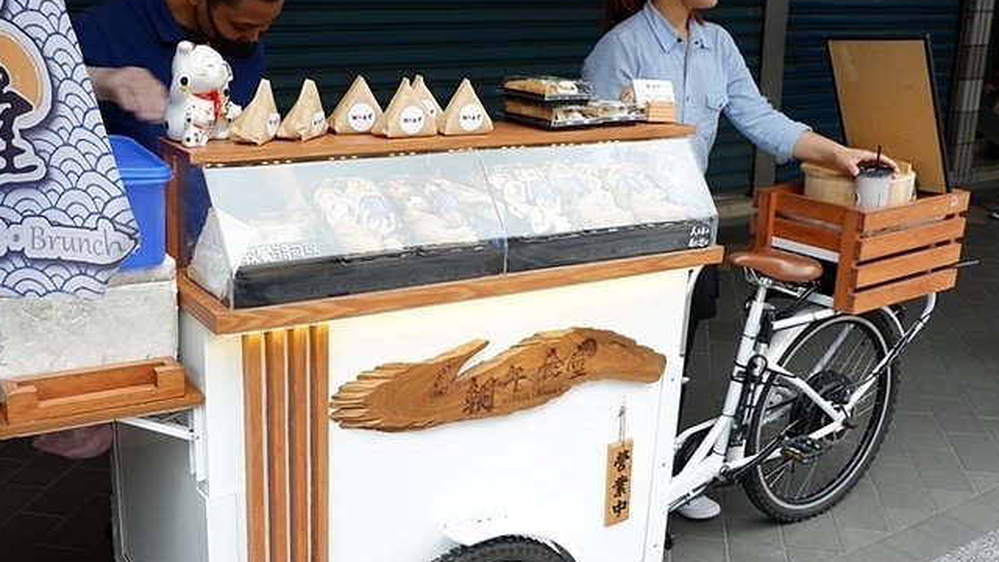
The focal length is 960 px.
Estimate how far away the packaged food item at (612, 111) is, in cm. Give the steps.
Edges: (588, 109), (643, 111)
Real span ≈ 10.3 cm
Span in the image = sqrt((643 - 588)^2 + (111 - 109)^2) = 55 px
Distance = focal length * real span / span in the image = 960 * 10.3 / 55 = 179.8 cm
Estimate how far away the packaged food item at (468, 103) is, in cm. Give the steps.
Edges: (465, 78), (465, 135)
Real span ≈ 9.5 cm
Span in the image = 135 - 78 = 57 px
Distance = focal length * real span / span in the image = 960 * 9.5 / 57 = 160.0 cm
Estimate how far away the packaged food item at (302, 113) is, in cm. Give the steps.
Edges: (312, 79), (280, 139)
Real span ≈ 11.3 cm
Span in the image = sqrt((312 - 280)^2 + (139 - 79)^2) = 68 px
Distance = focal length * real span / span in the image = 960 * 11.3 / 68 = 159.5 cm
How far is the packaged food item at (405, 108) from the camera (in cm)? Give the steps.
Edges: (373, 130), (437, 130)
Real span ≈ 10.3 cm
Span in the image = 437 - 373 = 64 px
Distance = focal length * real span / span in the image = 960 * 10.3 / 64 = 154.5 cm
